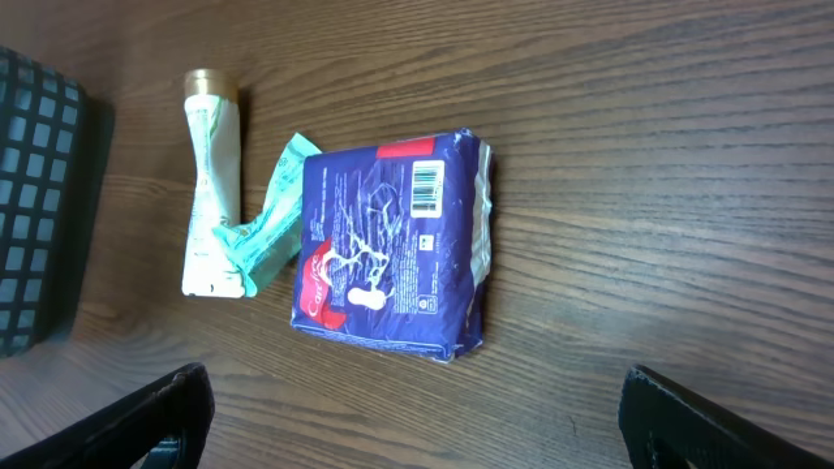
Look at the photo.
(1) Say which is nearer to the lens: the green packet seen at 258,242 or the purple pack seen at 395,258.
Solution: purple pack
